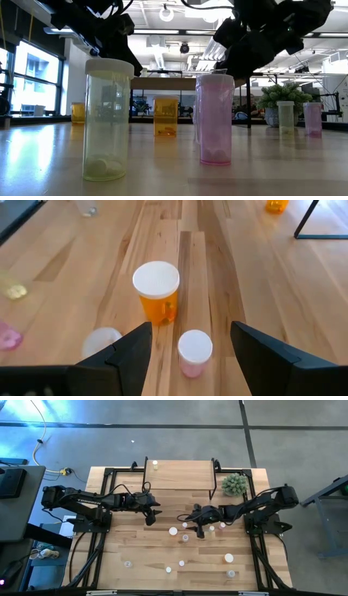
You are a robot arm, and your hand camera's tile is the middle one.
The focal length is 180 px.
**how much sideways and how much vertical for the gripper to target the wide orange bottle seen at (155, 292)
Measure in millimeters.**
31 millimetres left and 4 millimetres up to line up with the wide orange bottle seen at (155, 292).

**In the wrist-mounted camera's frame, is an up or a down shift needed to point at the small pink bottle seen at (195, 352)?**
Head down to aim at the small pink bottle seen at (195, 352).

**After a 30 millimetres push forward along its pointing axis, is the end effector still shy of the wide orange bottle seen at (155, 292)? Reply YES or NO.**
YES

**what depth is the small pink bottle seen at (195, 352) at
Measure in millimeters.**
The depth is 132 millimetres.

